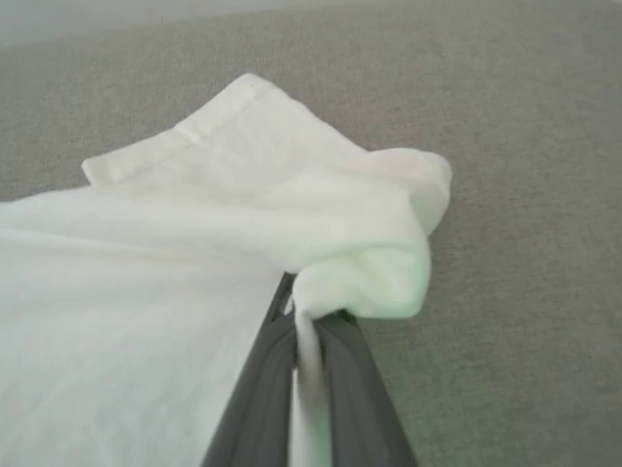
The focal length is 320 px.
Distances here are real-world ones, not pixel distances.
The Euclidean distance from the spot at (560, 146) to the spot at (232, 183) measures 175 millimeters.
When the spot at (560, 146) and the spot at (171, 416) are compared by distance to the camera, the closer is the spot at (171, 416).
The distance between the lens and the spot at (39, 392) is 118 millimeters.
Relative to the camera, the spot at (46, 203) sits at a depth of 139 millimeters.
